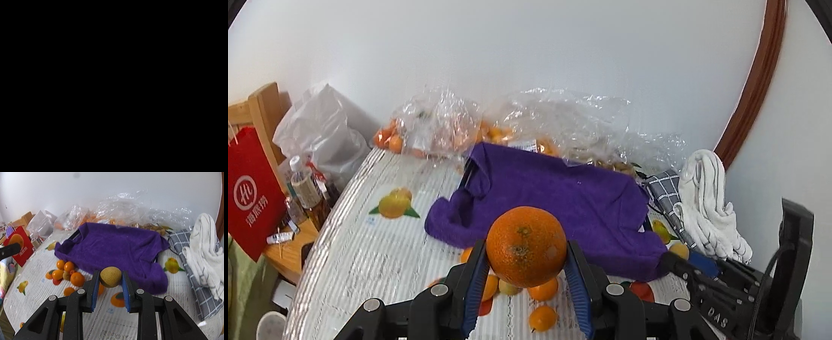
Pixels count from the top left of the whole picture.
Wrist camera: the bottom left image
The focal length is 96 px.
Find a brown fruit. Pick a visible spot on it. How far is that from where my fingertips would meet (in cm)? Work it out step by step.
Where the fingertips would meet: at (111, 275), depth ≈ 12.9 cm
Brown fruit: at (110, 277), depth ≈ 10.6 cm
Forward = object depth - fingertip depth = 10.6 - 12.9 = -2.3 cm
Right of the fingertips ≈ -0.1 cm
Down from the fingertips ≈ -0.4 cm
Straight-line distance = √(forward² + right² + down²) = √((-2.3)² + (-0.1)² + (-0.4)²) = 2.3 cm
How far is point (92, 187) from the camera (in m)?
0.410
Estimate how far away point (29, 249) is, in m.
0.565
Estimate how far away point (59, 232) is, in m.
0.474
